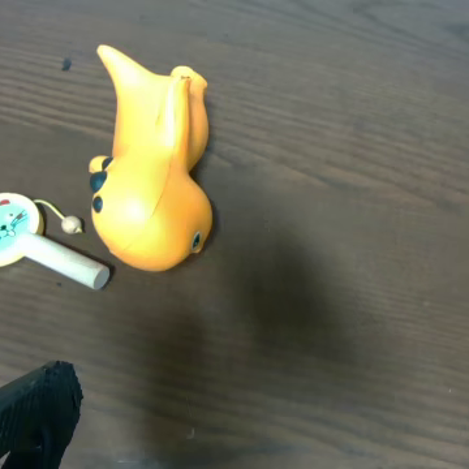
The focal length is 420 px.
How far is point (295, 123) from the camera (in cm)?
34.9
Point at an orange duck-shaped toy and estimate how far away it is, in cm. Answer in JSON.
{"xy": [153, 207], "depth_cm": 22.0}
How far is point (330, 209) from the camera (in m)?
0.312
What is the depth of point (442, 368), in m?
0.265
